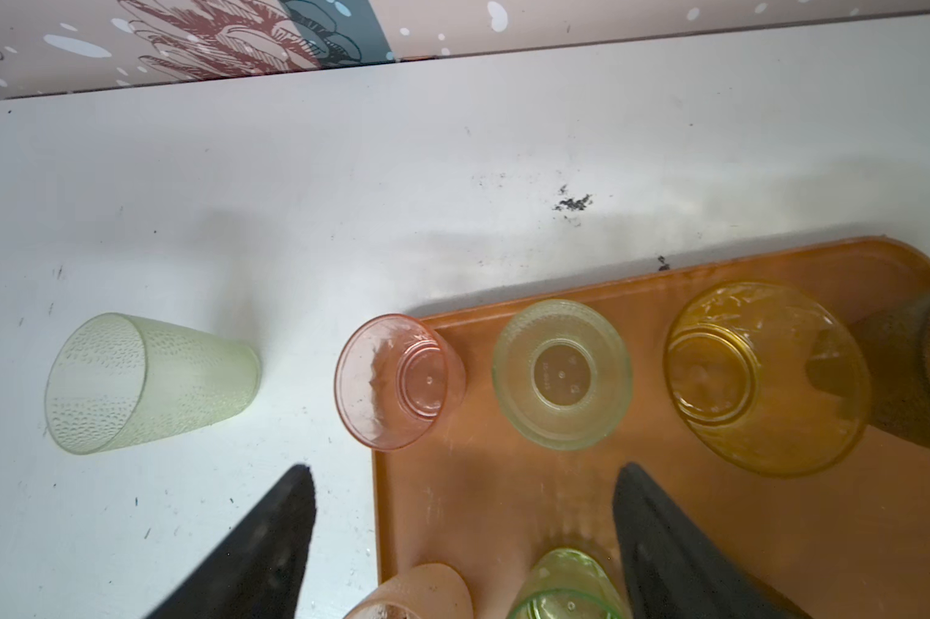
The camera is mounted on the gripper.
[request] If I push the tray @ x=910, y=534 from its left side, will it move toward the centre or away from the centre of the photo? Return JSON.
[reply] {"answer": "away from the centre"}
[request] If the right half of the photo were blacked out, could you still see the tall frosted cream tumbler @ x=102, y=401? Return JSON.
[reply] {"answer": "yes"}
